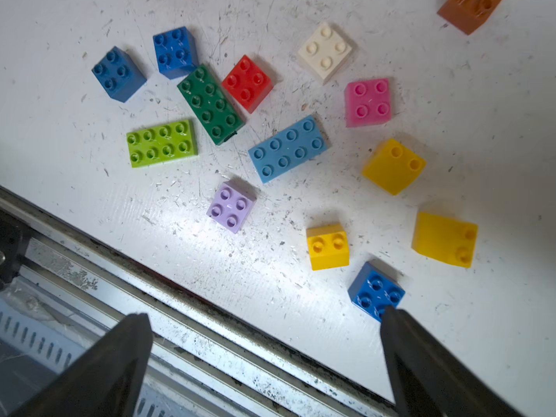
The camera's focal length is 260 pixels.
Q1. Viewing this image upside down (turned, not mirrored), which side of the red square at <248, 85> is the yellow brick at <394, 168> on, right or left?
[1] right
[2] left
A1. [2]

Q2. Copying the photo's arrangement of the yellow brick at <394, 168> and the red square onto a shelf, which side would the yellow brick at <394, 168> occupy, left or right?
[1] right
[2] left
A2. [1]

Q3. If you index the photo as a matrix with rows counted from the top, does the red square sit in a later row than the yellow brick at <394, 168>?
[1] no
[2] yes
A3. [1]

